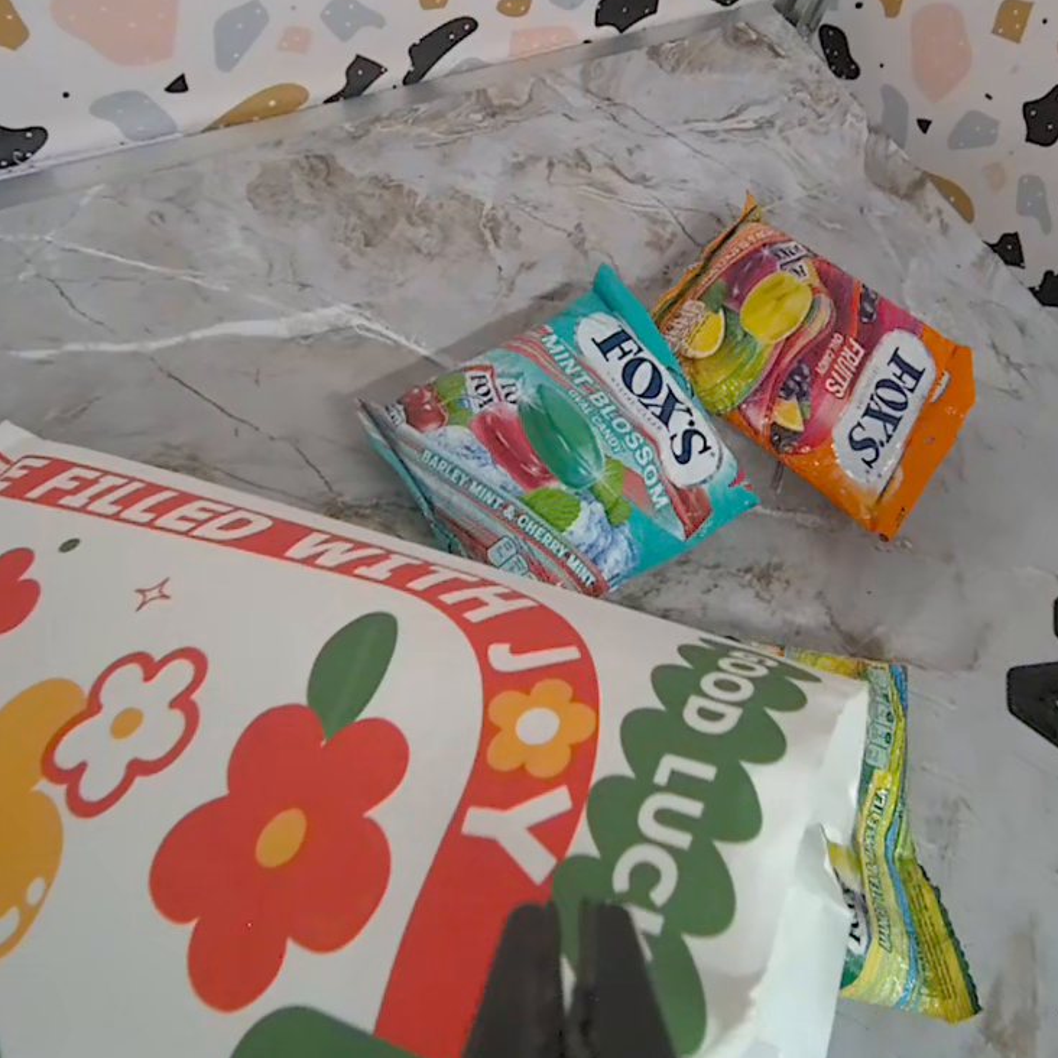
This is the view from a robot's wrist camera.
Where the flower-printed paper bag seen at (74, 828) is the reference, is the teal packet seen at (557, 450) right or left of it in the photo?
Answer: right
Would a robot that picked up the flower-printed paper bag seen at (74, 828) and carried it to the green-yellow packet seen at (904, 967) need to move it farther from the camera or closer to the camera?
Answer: farther
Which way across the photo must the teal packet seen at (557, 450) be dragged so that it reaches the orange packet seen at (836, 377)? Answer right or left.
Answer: right
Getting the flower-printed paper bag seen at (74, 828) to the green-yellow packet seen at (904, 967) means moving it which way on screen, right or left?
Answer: right
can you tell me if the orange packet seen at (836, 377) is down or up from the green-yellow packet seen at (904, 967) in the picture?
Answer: up
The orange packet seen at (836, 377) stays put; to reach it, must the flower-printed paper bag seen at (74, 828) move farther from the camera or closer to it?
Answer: farther
